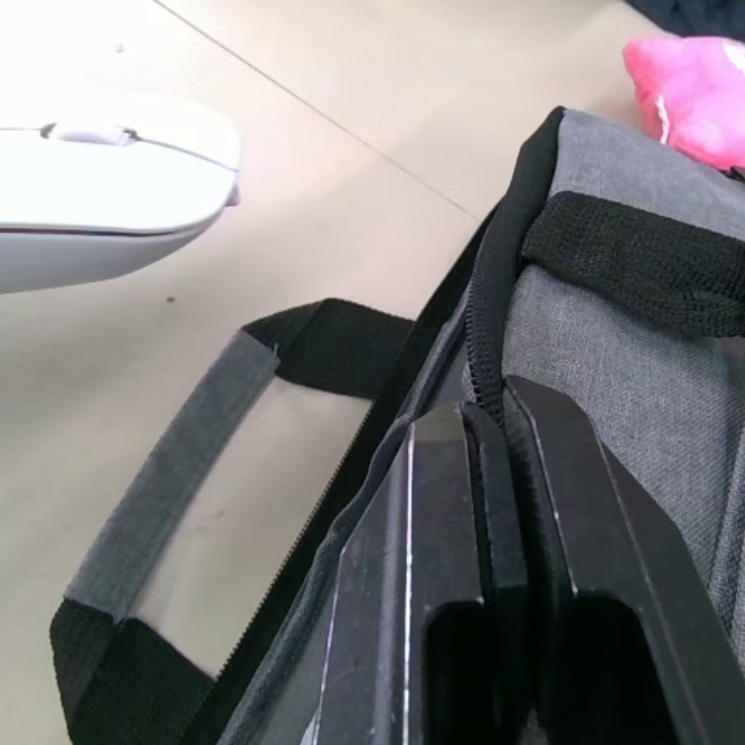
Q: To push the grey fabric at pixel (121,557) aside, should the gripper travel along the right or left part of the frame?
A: left
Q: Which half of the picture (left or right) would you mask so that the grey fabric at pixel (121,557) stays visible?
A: right
